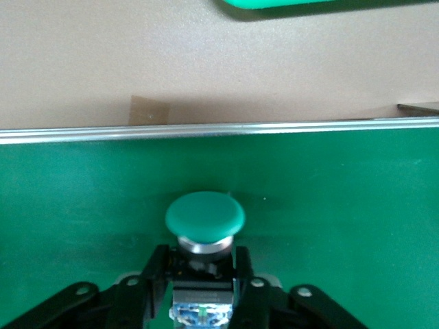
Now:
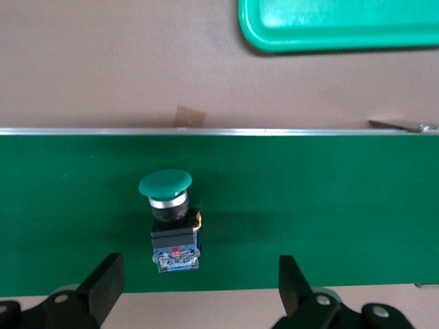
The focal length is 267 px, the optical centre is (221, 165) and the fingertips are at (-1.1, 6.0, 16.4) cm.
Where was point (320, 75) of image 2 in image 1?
[326, 42]
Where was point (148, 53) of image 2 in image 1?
[85, 26]
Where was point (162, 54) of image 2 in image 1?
[104, 26]
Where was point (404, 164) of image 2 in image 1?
out of view
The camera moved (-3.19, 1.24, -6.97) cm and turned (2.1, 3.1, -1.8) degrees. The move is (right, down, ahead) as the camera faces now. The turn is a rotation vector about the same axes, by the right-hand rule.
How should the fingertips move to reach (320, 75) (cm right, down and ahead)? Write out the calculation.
Match in image 1: (326, 42)
Lens distortion: small
Corrected for the turn = (326, 42) rotated by (-2.1, -3.1, 1.8) degrees = (312, 59)
Disparity in y = 59 - 75 = -16 px
Pixels from centre = 59 - 165 = -106 px
Depth = (focal length * move down - pixels from centre * move ahead) / disparity = (267 * 1.24 - (-106) * (-6.97)) / (-16) = (331.08 - 738.82) / (-16) = -407.74 / (-16) = 25.5 cm
Right of the camera ~ 9.6 cm
Down from the camera ~ -8.7 cm
Offset = (right, down, depth) - fingertips = (9.6, -8.7, 25.5) - (-1.1, 6.0, 16.4) = (10.7, -14.7, 9.1) cm
Between the fingers? no
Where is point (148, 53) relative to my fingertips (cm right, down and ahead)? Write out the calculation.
Match in image 1: (85, 26)
Lens distortion: small
Corrected for the turn = (85, 26) rotated by (-2.1, -3.1, 1.8) degrees = (73, 30)
Disparity in x = 73 - 148 = -75 px
Pixels from centre = 73 - 221 = -148 px
Depth = (focal length * move right - pixels from centre * move ahead) / disparity = (267 * (-3.19) - (-148) * (-6.97)) / (-75) = (-851.73 - 1031.56) / (-75) = -1883.29 / (-75) = 25.1 cm
Right of the camera = (x - centre x) * depth / focal length = (148 - 221) * 25.1 / 267 = -6.9 cm
Down from the camera = (y - centre y) * depth / focal length = (53 - 165) * 25.1 / 267 = -10.5 cm
Offset = (right, down, depth) - fingertips = (-6.9, -10.5, 25.1) - (-1.1, 6.0, 16.4) = (-5.8, -16.5, 8.7) cm
Between the fingers? no
